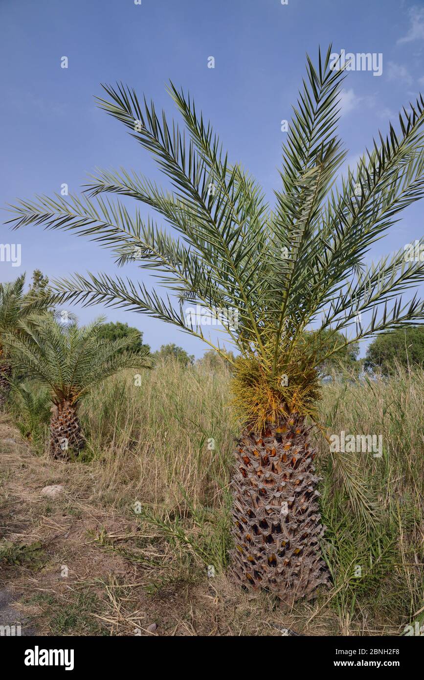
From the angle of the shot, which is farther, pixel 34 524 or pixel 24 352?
pixel 24 352

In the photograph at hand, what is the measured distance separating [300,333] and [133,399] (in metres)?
4.48

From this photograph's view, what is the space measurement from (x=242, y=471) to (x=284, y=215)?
182 centimetres

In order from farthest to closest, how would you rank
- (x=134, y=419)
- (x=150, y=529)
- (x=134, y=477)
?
(x=134, y=419) > (x=134, y=477) > (x=150, y=529)

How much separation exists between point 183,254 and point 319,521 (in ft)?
7.42

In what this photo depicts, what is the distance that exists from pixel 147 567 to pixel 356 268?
2.91m

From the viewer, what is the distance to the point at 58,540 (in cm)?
367

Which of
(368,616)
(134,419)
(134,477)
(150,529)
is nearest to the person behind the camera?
(368,616)

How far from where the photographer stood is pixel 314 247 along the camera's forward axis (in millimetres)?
2453

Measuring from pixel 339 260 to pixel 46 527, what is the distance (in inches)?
146

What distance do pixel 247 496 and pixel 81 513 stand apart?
2350 millimetres

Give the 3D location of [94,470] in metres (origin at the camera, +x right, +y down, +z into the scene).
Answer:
(-1.63, 1.81, 5.39)

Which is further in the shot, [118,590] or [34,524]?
[34,524]

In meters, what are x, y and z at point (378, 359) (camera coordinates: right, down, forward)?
(4.60, 0.53, 10.73)

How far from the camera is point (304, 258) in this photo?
2367 millimetres

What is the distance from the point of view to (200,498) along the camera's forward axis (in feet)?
13.5

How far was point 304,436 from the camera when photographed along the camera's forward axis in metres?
2.73

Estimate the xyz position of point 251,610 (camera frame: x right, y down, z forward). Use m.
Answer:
(0.26, 1.78, 2.56)

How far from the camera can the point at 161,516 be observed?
358cm

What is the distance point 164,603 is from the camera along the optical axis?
2.69 metres

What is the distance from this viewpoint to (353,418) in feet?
14.3

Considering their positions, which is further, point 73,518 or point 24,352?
point 24,352

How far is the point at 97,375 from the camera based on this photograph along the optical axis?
19.9 feet
